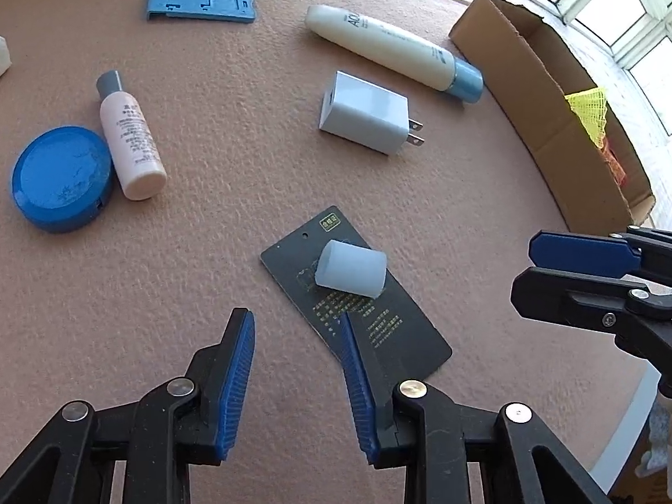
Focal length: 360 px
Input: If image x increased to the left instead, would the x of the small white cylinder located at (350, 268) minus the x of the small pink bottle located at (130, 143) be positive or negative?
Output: negative
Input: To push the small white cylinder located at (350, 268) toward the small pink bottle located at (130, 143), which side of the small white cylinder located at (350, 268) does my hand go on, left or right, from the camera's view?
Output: right
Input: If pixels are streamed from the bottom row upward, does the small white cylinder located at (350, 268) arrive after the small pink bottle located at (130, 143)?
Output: no
